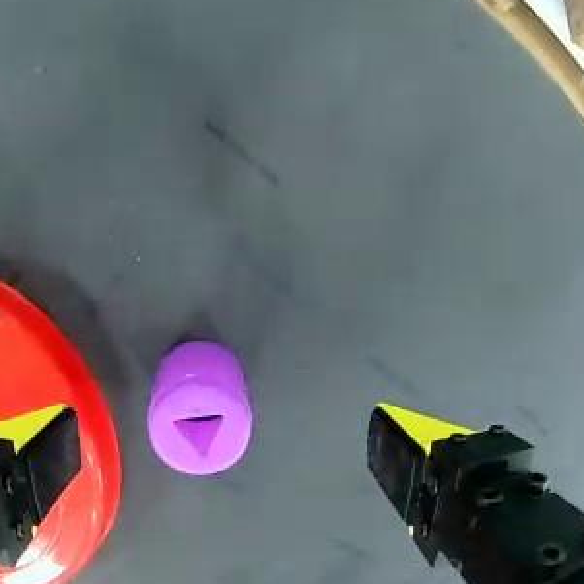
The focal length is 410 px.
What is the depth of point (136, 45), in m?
0.17
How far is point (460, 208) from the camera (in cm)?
17.9
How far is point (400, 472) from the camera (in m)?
0.09
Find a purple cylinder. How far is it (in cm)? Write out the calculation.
Location: (200, 406)
Opposite edges: (150, 408), (249, 408)
Apparent size = 249 - 150 = 99 px
Real size ≈ 2.9 cm
Distance = focal length × real size / apparent size = 410 × 2.9 / 99 = 12.0 cm
